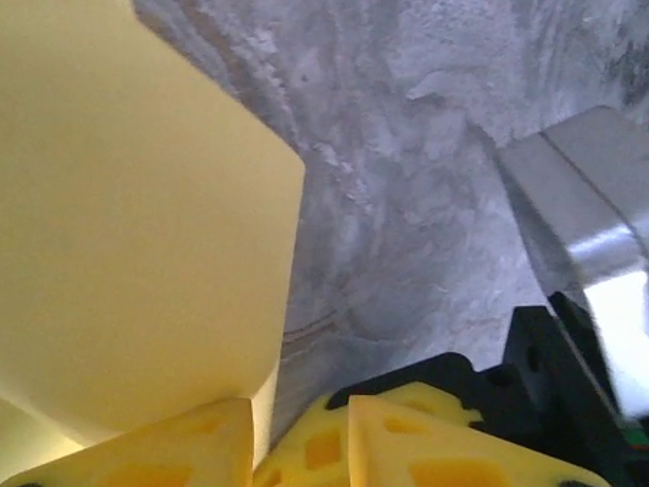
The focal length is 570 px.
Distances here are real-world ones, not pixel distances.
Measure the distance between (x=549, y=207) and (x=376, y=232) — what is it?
66 mm

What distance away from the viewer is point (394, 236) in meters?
0.165

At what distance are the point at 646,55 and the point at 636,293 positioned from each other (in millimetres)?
332

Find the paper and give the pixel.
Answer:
(39,158)

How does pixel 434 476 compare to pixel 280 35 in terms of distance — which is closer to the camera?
pixel 434 476

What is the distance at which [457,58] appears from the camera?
16.4 centimetres

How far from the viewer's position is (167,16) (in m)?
0.086

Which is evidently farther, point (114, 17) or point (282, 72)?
point (282, 72)

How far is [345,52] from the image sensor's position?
12.4 cm

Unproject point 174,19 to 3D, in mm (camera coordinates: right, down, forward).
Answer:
(-24, -36, 88)

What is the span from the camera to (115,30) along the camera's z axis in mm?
78

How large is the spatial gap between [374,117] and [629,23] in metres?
0.235

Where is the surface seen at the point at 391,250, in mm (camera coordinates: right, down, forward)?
(19, 2, 167)

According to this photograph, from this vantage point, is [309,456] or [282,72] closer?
[282,72]

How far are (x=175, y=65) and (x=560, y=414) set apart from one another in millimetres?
110

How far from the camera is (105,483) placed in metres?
0.065

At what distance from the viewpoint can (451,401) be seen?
137 mm

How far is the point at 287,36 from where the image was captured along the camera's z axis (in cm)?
10.8
